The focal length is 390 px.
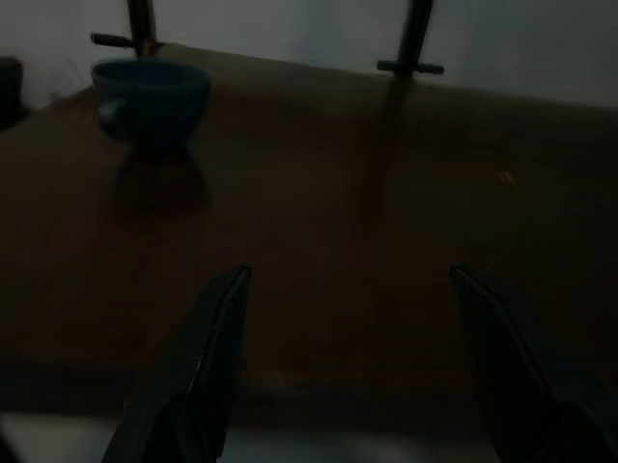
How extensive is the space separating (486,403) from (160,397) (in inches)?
2.57

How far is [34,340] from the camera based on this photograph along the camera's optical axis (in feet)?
0.549

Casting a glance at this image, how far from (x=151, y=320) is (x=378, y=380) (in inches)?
4.18

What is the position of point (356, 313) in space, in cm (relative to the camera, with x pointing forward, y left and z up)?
(20.2, -2.6, -4.4)

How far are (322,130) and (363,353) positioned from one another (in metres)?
0.289

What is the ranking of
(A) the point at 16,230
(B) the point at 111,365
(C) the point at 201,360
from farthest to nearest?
1. (A) the point at 16,230
2. (B) the point at 111,365
3. (C) the point at 201,360

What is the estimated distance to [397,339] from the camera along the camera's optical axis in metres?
0.191

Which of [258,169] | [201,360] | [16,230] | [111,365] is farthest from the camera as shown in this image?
[258,169]

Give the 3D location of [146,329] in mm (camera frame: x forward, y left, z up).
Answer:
(178, 72, -46)

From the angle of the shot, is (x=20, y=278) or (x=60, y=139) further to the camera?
(x=60, y=139)

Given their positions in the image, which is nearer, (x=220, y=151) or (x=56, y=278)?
(x=56, y=278)

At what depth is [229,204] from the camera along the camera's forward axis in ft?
0.906

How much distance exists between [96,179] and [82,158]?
37 mm

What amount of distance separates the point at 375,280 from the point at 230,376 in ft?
0.498

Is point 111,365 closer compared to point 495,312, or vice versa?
point 495,312

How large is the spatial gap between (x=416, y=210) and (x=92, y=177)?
0.788 ft

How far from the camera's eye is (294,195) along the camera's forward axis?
0.977ft

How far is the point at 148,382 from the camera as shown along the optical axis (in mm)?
67

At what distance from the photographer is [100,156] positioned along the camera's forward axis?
31.1 centimetres

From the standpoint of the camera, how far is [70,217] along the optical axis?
0.241 metres

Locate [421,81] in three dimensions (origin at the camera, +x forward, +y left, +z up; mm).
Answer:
(701, -206, 261)

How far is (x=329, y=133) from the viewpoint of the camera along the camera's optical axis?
0.419 m

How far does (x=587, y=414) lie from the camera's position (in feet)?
0.203
